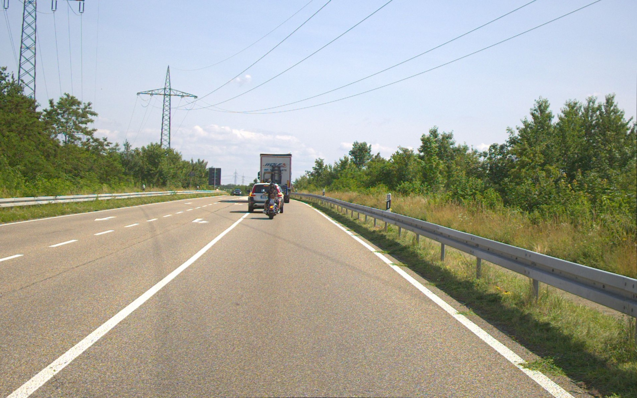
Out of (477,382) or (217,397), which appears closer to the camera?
(217,397)

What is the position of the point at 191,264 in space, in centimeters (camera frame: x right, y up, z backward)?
(-227, -125, -2057)

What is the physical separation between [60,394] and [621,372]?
14.1 feet

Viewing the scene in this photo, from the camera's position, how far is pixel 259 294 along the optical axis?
1541 cm

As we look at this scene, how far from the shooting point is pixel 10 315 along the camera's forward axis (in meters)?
12.6

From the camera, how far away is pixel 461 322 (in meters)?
12.7

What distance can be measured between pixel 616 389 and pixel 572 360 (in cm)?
127

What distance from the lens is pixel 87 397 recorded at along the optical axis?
25.7 feet

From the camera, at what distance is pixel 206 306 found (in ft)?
45.1

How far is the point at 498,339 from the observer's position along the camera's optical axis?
1131 centimetres

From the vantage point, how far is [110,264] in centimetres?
2020

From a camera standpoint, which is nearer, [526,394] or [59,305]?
[526,394]

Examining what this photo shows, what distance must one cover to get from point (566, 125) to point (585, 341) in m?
66.0

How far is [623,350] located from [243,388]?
3.51m

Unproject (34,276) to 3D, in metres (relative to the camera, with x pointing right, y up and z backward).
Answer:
(-4.37, -1.25, -17.62)

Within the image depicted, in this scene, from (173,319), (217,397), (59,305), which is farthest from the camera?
(59,305)

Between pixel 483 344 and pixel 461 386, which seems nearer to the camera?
pixel 461 386

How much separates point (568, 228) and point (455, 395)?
75.9 feet

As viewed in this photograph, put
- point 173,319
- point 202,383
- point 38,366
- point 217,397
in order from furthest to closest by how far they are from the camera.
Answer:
point 173,319, point 38,366, point 202,383, point 217,397

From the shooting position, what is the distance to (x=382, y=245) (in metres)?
27.4

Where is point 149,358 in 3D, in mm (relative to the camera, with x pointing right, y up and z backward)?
(-1414, -1374, -9621)

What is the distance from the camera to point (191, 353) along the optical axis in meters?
9.98

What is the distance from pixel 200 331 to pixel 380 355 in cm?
226
